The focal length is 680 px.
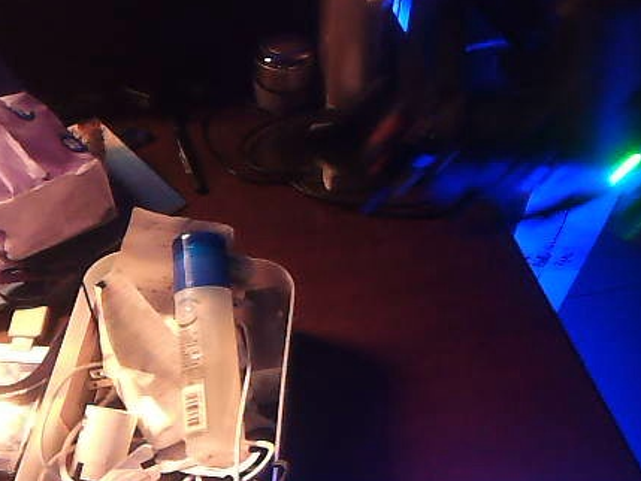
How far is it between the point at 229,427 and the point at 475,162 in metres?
0.229

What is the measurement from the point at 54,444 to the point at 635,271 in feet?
4.981

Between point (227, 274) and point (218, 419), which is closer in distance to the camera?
point (218, 419)

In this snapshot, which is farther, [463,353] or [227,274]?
[463,353]

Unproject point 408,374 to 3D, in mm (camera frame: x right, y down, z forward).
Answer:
(73, 111, 551)

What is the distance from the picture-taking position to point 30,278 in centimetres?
58.4

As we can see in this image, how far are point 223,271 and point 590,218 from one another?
507mm

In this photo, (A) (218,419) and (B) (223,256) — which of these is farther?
(B) (223,256)

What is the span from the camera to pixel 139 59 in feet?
2.625

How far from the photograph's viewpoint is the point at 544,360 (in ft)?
1.854

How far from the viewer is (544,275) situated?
2.839 ft

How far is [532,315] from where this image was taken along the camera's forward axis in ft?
1.956

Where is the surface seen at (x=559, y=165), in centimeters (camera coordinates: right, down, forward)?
(11.7, -3.7, 33.0)

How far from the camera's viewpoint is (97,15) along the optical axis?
85.1cm

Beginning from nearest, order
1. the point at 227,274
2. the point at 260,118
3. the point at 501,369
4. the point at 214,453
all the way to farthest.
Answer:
1. the point at 214,453
2. the point at 227,274
3. the point at 501,369
4. the point at 260,118

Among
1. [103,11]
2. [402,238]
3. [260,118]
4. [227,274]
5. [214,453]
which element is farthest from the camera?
[103,11]

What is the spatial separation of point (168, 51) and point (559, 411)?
1.910 ft

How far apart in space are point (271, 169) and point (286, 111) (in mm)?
87

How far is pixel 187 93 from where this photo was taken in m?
0.767

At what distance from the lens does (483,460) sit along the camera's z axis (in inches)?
19.78

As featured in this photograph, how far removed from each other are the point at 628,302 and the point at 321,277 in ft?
3.911

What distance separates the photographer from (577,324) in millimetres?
1508

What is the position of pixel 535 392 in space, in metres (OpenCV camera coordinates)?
(0.178, 0.125, 0.544)
